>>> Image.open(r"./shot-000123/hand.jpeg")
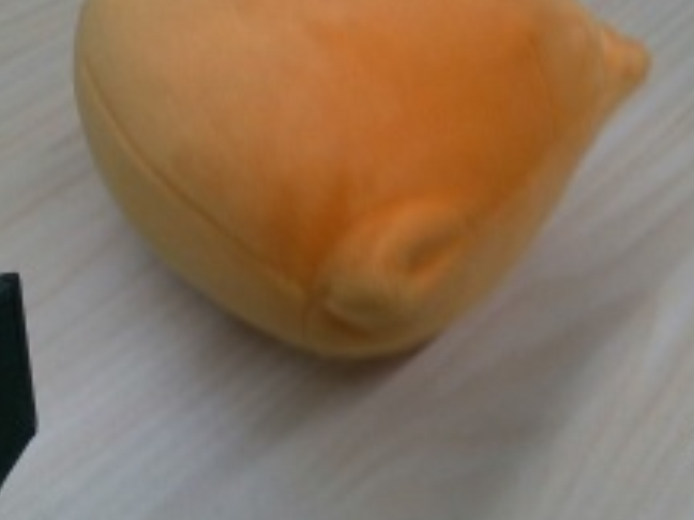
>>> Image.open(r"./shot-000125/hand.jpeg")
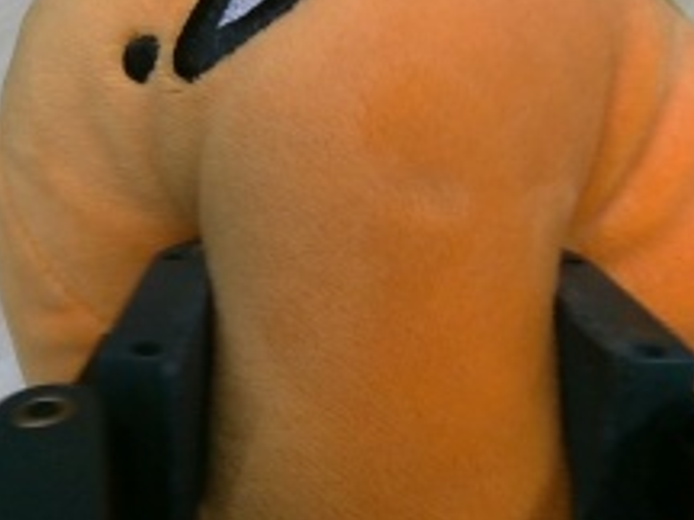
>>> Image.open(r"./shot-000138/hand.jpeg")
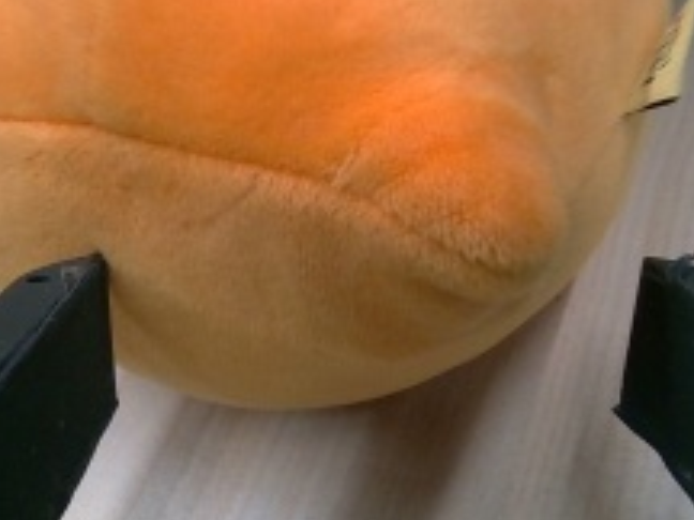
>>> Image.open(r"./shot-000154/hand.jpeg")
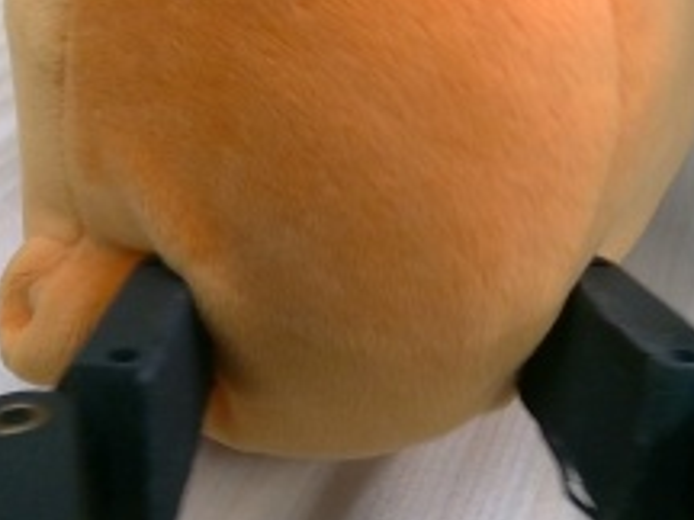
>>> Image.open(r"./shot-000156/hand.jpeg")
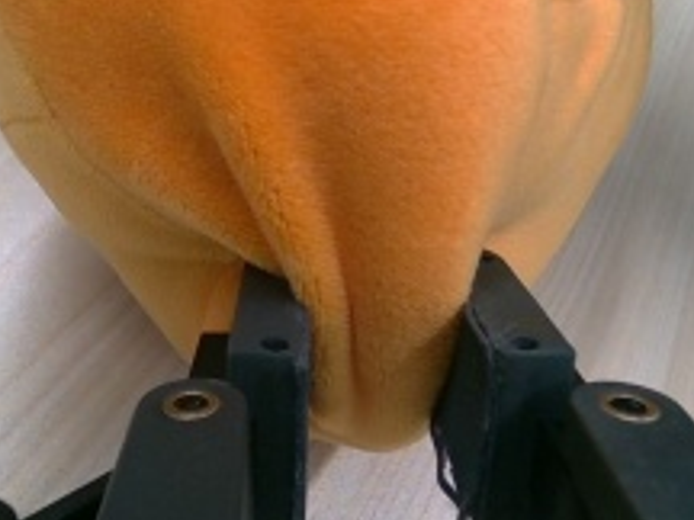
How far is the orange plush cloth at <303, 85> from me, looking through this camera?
7.3 cm.

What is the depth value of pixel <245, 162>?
7.7 cm.

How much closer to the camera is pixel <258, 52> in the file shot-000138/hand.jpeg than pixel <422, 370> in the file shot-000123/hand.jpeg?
11.2 cm.

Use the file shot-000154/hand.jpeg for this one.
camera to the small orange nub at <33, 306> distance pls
9.6 cm.

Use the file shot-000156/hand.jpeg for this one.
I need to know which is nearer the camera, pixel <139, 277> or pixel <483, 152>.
Pixel <483, 152>.

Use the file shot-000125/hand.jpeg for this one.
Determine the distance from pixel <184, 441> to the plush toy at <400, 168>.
3.8 cm.

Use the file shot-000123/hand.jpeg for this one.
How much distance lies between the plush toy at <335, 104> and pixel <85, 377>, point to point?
11.3 cm.

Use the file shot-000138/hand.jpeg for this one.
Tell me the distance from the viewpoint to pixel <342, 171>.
8.5 cm.

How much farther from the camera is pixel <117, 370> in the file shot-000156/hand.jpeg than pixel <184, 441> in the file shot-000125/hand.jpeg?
6.5 cm.

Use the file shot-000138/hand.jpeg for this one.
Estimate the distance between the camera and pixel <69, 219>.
8.8 cm.

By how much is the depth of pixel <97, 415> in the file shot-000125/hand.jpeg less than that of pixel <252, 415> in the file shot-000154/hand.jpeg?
2.6 cm.

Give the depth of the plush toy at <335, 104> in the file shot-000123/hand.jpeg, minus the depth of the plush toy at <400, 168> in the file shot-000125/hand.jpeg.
5.9 cm.

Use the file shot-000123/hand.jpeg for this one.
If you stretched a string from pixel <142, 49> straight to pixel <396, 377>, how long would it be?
10.9 cm.

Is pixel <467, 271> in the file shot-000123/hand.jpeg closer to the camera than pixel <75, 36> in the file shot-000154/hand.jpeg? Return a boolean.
False

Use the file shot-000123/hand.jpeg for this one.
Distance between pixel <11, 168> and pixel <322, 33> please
15.8 cm.

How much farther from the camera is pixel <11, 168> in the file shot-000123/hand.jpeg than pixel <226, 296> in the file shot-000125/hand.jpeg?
16.1 cm.

